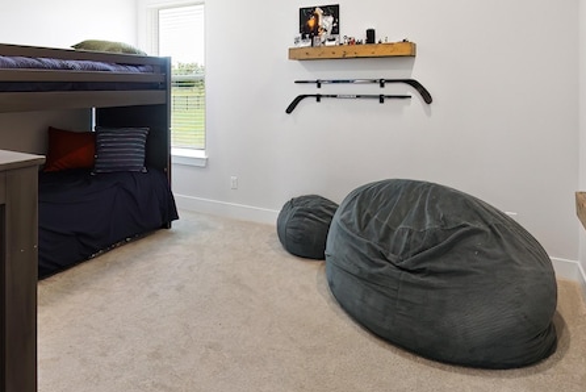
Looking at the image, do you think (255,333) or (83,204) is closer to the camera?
(255,333)

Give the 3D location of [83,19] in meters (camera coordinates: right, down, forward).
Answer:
(-1.88, -1.58, 4.24)

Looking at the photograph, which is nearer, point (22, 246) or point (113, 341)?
point (22, 246)

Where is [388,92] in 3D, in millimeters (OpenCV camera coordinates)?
(701, -765, 3620)

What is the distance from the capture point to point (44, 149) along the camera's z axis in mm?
4002

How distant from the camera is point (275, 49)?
4043 mm

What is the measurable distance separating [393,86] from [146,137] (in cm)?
204

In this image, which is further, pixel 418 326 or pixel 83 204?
pixel 83 204

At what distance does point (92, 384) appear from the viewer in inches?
76.4

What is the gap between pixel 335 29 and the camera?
12.3ft

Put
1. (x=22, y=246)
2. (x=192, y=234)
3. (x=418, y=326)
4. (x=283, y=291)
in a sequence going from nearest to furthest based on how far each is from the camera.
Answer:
(x=22, y=246) → (x=418, y=326) → (x=283, y=291) → (x=192, y=234)

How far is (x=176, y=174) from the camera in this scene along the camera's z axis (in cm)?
476

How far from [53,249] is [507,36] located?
3.17 m

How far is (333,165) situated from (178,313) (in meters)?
1.86

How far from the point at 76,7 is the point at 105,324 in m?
3.04

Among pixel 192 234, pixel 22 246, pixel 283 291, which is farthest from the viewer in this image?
pixel 192 234

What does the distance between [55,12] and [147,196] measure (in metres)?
1.80

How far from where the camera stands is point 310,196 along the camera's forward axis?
376 cm

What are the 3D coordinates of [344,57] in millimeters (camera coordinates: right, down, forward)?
(385, -1036, 3629)

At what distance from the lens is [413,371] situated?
2.10m

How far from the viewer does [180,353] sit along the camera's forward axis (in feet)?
7.22

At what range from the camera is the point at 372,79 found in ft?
12.0

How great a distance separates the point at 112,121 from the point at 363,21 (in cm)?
237
